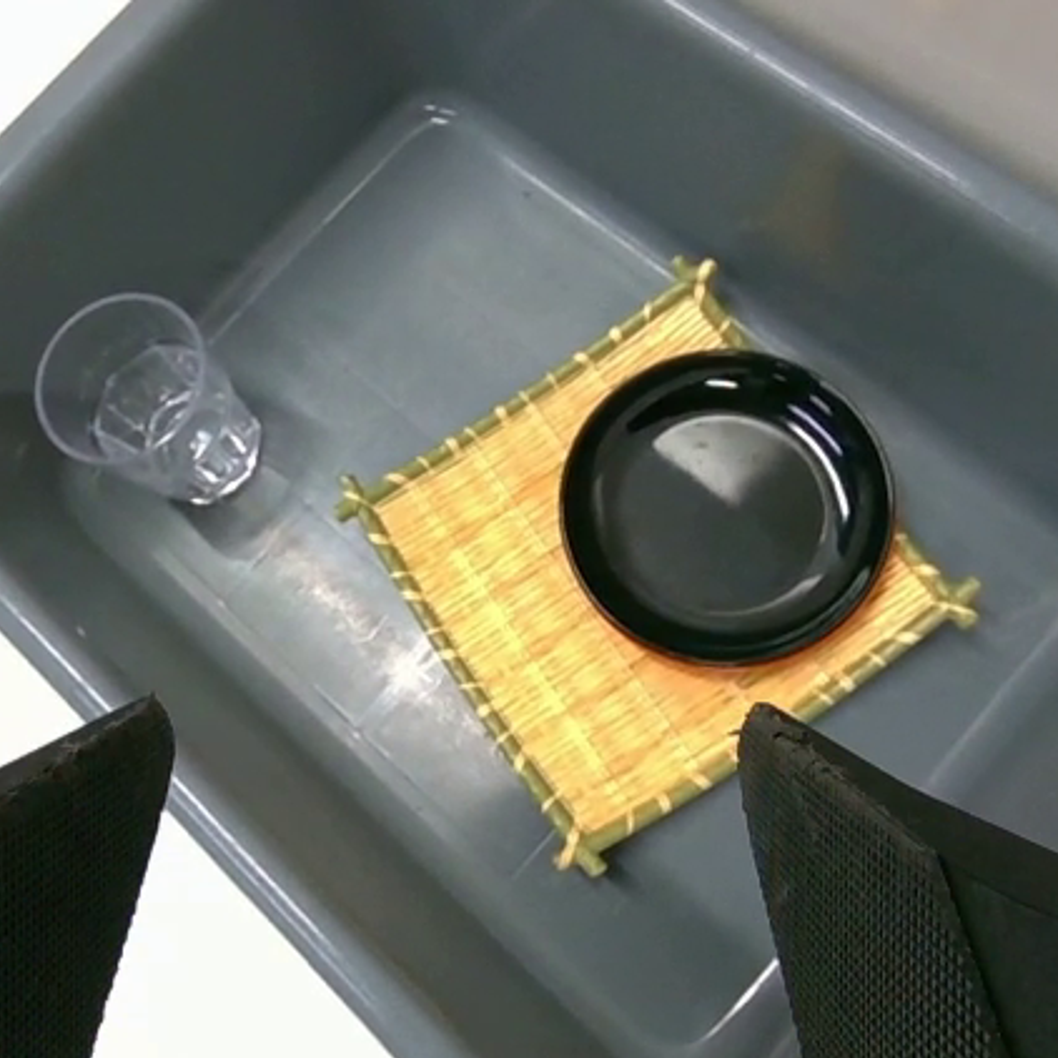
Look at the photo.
**Looking at the round black plate at pixel (x=728, y=487), how wide is it?**
5.9 inches

